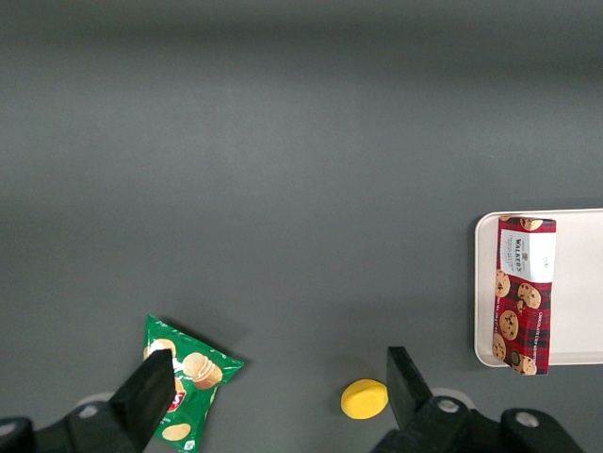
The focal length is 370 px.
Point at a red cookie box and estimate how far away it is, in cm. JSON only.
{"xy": [523, 293], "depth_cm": 55.7}
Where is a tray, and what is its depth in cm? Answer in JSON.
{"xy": [580, 283], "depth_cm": 61.6}
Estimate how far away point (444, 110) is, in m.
0.60
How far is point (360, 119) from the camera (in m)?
0.60
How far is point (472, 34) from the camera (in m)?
0.58
